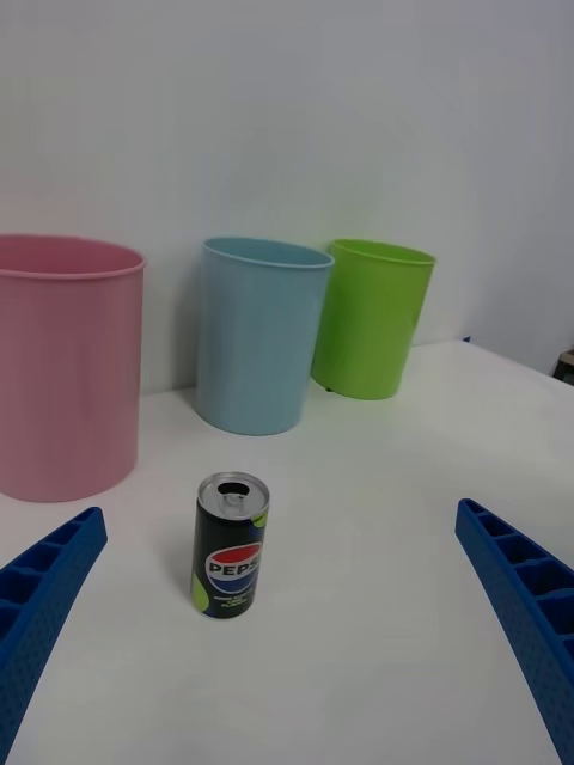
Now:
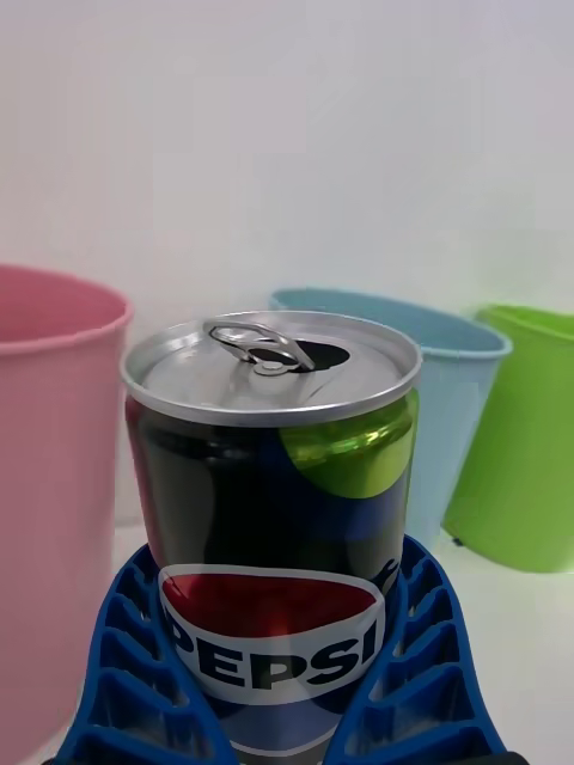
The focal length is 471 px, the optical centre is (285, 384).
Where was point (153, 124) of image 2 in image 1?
[120, 144]
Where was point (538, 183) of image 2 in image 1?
[357, 159]
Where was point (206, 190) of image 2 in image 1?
[154, 181]
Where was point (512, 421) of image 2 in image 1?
[350, 310]
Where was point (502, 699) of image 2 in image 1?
[348, 448]
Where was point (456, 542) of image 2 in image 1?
[327, 390]
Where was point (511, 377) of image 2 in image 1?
[346, 283]
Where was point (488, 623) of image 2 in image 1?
[344, 422]
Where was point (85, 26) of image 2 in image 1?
[78, 91]
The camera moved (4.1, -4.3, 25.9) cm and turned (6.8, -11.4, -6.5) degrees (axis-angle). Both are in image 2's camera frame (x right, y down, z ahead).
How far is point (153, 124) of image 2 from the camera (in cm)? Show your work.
Match in image 1: (120, 144)
Lens distortion: small
With the camera's turn undone = (120, 144) rotated by (-6.8, 11.4, 6.5) degrees = (247, 209)
Shift in x = 247 - 153 = 94 px
Pixels from centre = 247 - 285 = -38 px
Depth = (focal length * move right - pixels from centre * move ahead) / shift = (471 * 4.1 - (-38) * 25.9) / 94 = (1931.1 - (-984.2)) / 94 = 2915.3 / 94 = 31.0 cm
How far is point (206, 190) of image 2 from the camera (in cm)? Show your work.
Match in image 1: (154, 181)
Lens distortion: small
With the camera's turn undone = (154, 181) rotated by (-6.8, 11.4, 6.5) degrees = (273, 242)
Shift in x = 273 - 206 = 67 px
Pixels from centre = 273 - 285 = -12 px
Depth = (focal length * move right - pixels from centre * move ahead) / shift = (471 * 4.1 - (-12) * 25.9) / 67 = (1931.1 - (-310.8)) / 67 = 2241.9 / 67 = 33.5 cm
